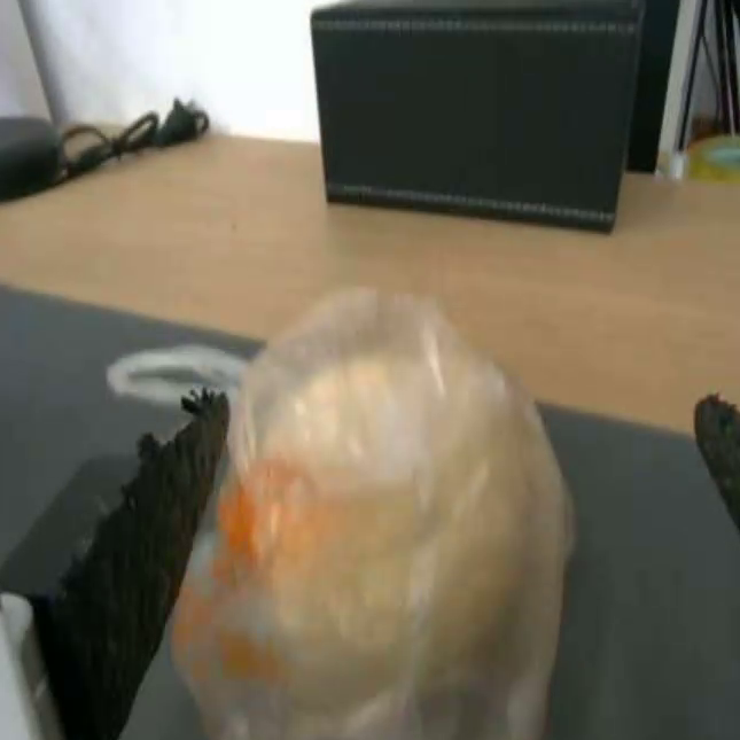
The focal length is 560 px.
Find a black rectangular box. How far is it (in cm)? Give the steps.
Position in the image: (472, 107)
Opposite edges: (320, 115), (630, 115)
Size in pixels = 630 - 320 = 310 px
Real size ≈ 19.9 cm
Distance from the camera = focal length × real size / size in pixels = 560 × 19.9 / 310 = 35.9 cm
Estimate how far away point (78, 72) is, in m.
0.620
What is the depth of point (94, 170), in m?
0.503
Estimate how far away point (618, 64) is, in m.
0.311
